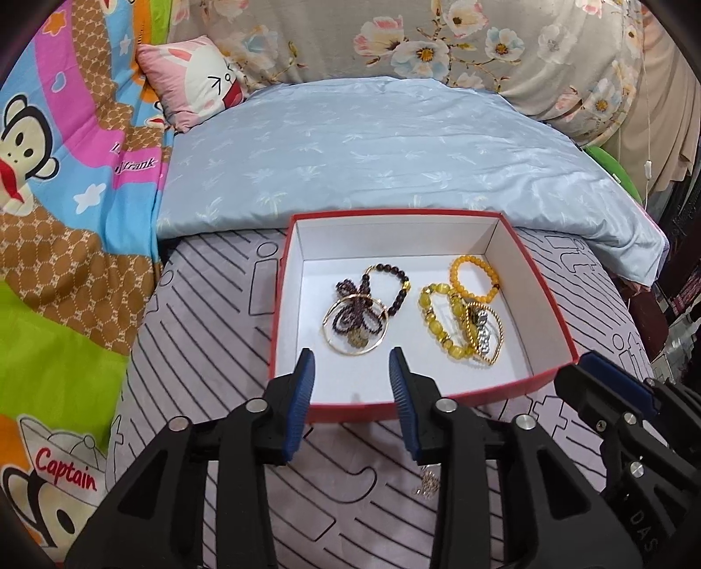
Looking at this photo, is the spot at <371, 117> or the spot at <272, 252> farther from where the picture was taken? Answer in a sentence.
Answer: I'd go with the spot at <371, 117>.
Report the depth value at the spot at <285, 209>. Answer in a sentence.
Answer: The spot at <285, 209> sits about 31 centimeters away.
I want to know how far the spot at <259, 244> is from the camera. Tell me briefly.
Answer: Close to 32 centimeters.
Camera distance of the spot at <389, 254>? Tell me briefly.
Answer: Roughly 30 centimeters from the viewpoint.
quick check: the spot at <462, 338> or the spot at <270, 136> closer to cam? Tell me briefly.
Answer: Going with the spot at <462, 338>.
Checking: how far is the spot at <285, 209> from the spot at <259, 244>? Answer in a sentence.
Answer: It's about 5 centimeters.
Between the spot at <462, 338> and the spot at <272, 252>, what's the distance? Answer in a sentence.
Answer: That's roughly 23 centimeters.
